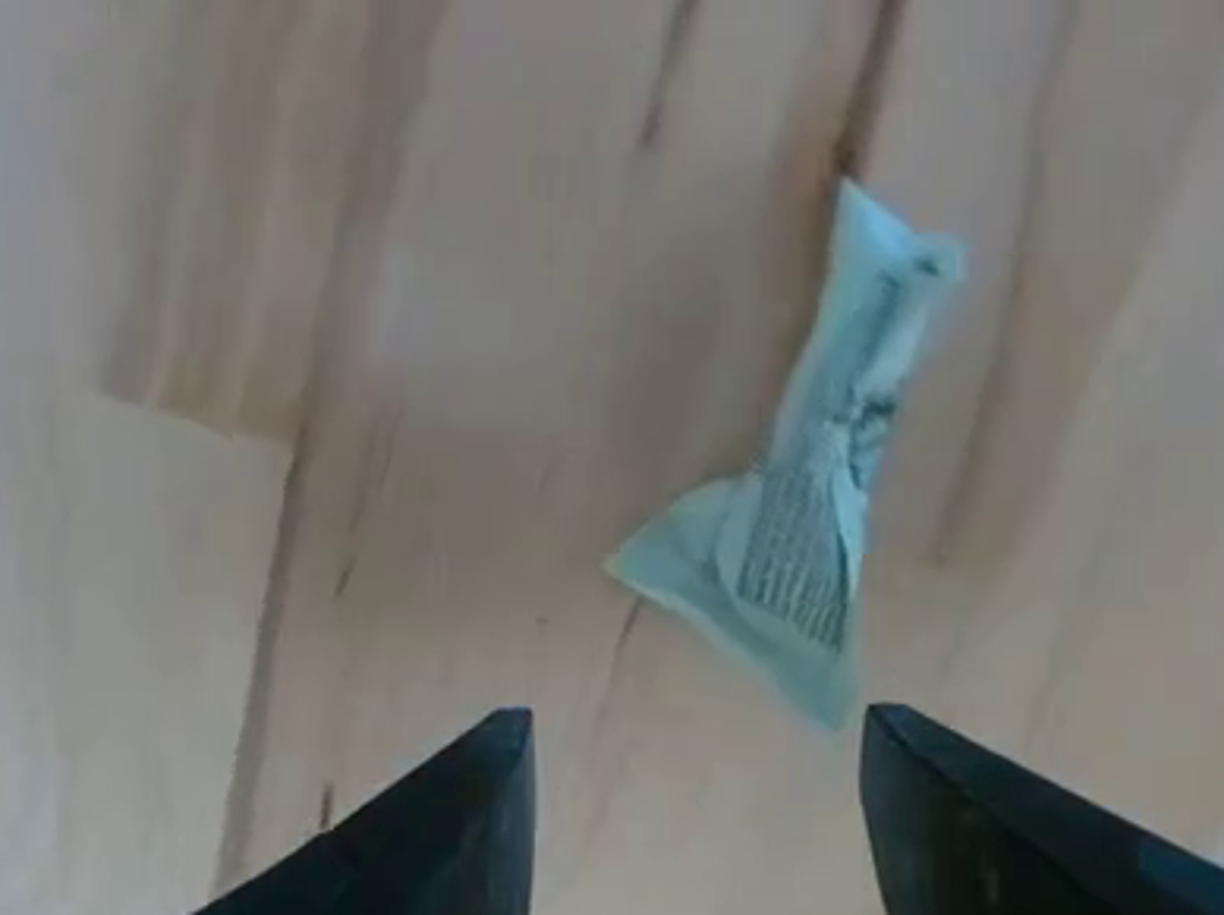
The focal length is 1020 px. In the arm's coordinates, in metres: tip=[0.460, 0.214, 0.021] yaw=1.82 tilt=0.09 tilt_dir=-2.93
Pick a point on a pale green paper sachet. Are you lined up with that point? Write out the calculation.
Pale green paper sachet: at (747, 561)
Where the gripper would land: (697, 687)
Gap right in the picture: about 0.004 m
Gap up in the picture: about 0.020 m
Picture right, in the arm's axes = (cos(yaw), sin(yaw)) = (cos(1.82), sin(1.82)) = (-0.247, 0.969)
Picture up, in the arm's axes = (-sin(yaw), cos(yaw)) = (-0.969, -0.247)
Move = gap right * picture right + gap up * picture up = 0.004 * (-0.247, 0.969) + 0.020 * (-0.969, -0.247) = (-0.020, -0.001) m
Target = tip + move = (0.460, 0.214) + (-0.020, -0.001) = (0.440, 0.213) m
Length of the move = sqrt((-0.020)^2 + (-0.001)^2) = 0.02002 m
Lined up (within 0.02 m)? 0.02002 >= 0.02, so no
